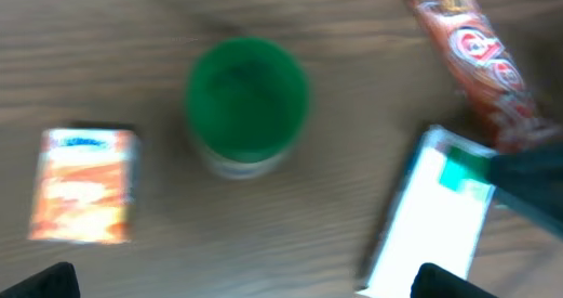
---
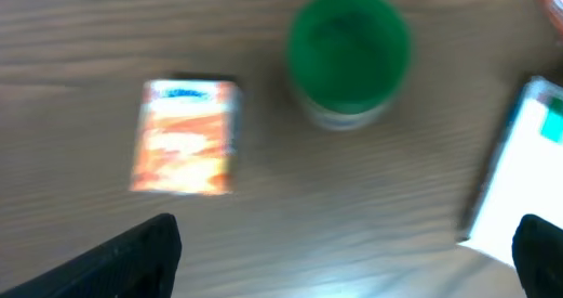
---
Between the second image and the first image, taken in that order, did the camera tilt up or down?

up

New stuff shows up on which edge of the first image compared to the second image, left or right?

right

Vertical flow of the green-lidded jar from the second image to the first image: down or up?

down

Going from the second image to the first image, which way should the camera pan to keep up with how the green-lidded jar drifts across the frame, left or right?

left

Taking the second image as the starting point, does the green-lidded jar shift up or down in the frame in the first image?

down

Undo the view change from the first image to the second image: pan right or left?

right

